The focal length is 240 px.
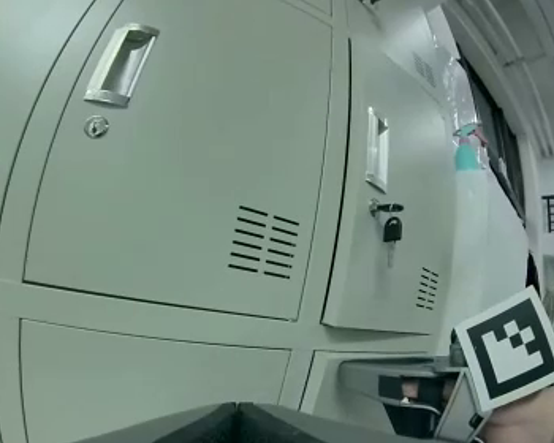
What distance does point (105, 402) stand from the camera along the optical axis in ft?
0.450

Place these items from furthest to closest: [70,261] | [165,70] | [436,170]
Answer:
[436,170], [165,70], [70,261]

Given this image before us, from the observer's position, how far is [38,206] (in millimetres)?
146

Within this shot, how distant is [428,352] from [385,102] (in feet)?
1.345

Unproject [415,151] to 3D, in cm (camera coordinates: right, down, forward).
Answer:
(21.5, -11.7, 37.0)

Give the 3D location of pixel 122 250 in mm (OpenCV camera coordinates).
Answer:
(-127, 19, 173)

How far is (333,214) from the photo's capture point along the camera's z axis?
0.280 m

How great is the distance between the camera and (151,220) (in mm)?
188

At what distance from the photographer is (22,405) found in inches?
3.85

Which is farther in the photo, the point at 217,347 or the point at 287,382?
the point at 287,382

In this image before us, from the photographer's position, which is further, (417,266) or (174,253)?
(417,266)

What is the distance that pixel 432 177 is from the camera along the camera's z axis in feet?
1.284

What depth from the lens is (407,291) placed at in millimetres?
322

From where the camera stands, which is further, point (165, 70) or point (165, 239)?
point (165, 70)

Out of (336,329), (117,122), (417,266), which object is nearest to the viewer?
(117,122)

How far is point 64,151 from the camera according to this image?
16.3 cm

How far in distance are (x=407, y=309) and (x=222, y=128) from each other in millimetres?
334

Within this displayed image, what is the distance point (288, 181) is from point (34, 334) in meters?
0.282

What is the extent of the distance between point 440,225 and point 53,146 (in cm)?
52.6

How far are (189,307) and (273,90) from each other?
0.246 m

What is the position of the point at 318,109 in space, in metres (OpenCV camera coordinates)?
(0.052, -0.135, 0.294)

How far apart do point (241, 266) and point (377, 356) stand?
0.784ft

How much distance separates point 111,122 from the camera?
0.185 meters
